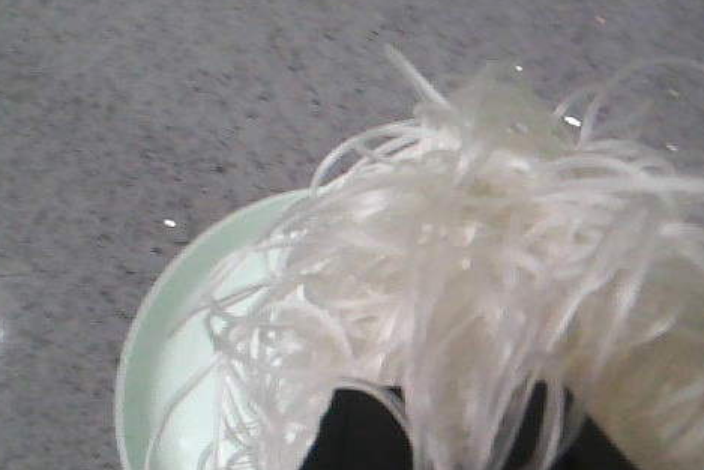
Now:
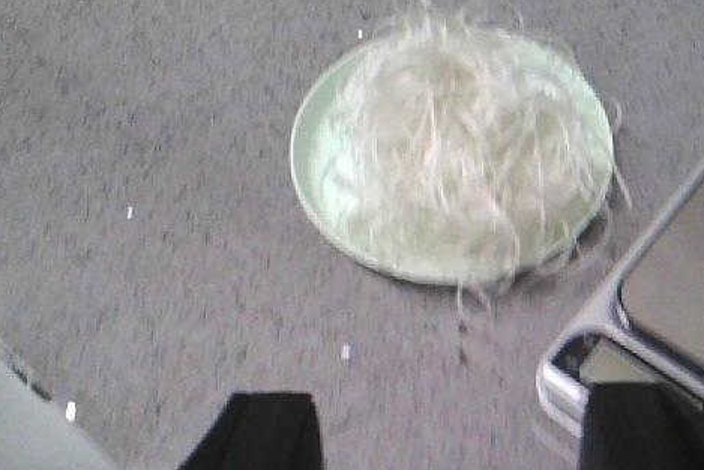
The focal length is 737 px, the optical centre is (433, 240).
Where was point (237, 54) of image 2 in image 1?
[67, 248]
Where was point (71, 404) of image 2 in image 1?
out of view
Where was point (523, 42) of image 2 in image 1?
hidden
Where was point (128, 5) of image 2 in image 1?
out of view
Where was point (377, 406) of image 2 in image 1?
out of view
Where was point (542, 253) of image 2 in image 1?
out of view
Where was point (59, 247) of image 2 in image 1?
out of view
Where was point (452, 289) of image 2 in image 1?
out of view
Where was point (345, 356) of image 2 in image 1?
out of view
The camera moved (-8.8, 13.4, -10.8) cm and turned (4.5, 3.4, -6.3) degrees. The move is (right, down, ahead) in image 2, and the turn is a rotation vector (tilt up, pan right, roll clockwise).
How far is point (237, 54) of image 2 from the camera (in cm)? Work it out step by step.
In image 1: (67, 248)
Lens distortion: small
With the camera's turn undone = (67, 248) rotated by (-4.5, -3.4, 6.3) degrees = (8, 263)
Disparity in x = 8 - 237 = -229 px
Pixels from centre = 8 - 433 = -425 px
Depth = (focal length * move right - pixels from centre * move ahead) / disparity = (737 * (-8.8) - (-425) * (-10.8)) / (-229) = (-6485.6 - 4590) / (-229) = -11075.6 / (-229) = 48.4 cm
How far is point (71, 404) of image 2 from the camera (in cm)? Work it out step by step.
In image 1: out of view, so can't triangulate
Estimated depth ~ 37.0 cm
